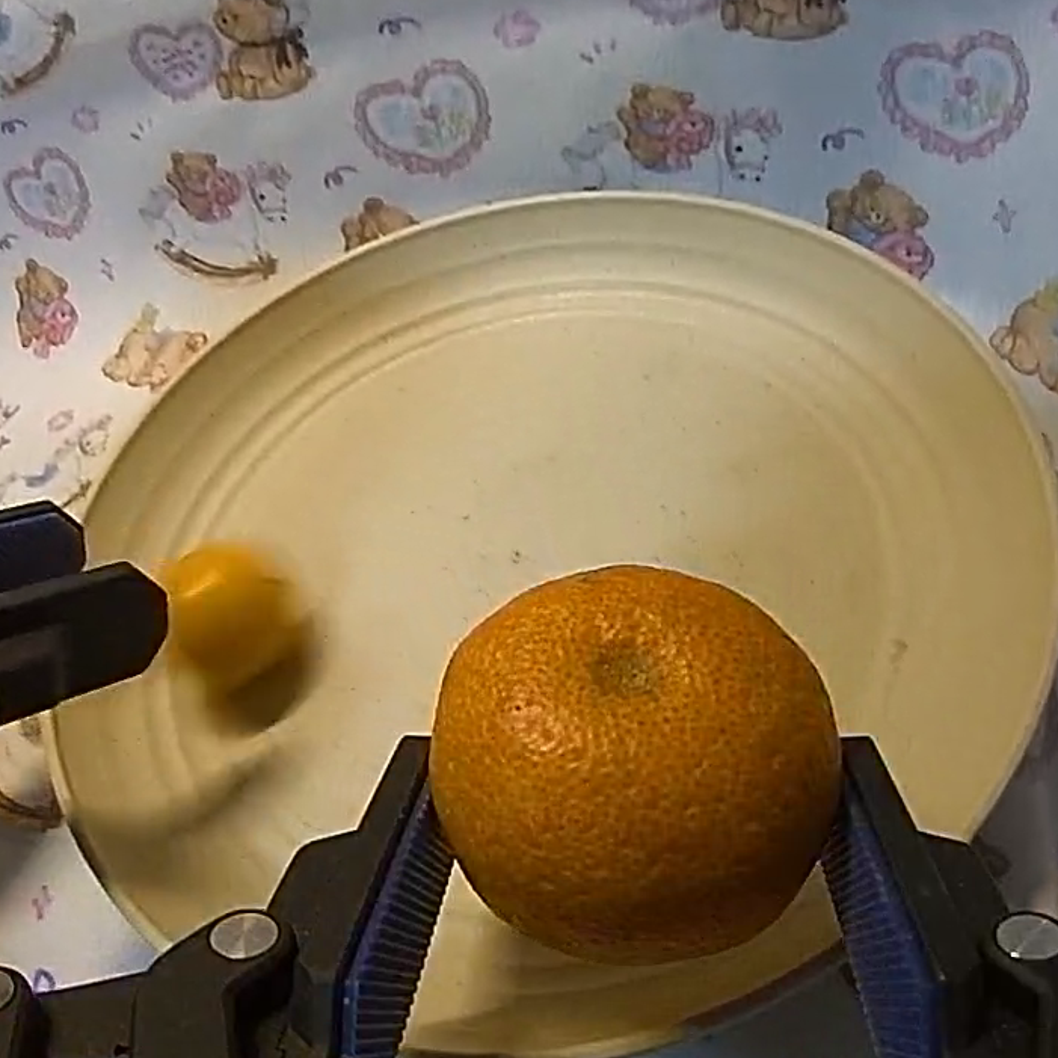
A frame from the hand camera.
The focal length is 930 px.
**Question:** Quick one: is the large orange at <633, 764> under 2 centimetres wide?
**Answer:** nope

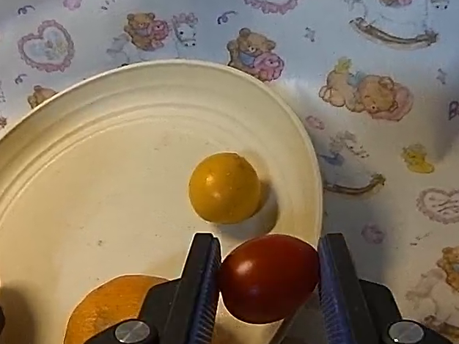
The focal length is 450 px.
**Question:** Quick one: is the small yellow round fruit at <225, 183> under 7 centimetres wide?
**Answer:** yep

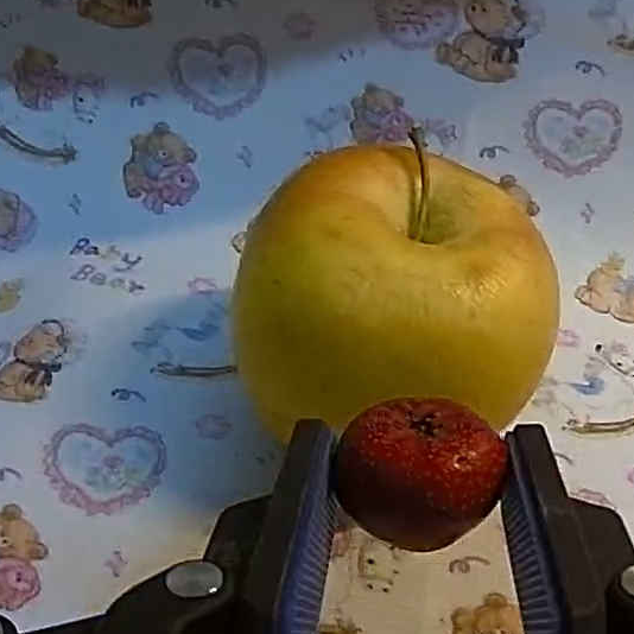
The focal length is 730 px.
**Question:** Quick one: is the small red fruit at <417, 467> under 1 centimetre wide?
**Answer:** nope

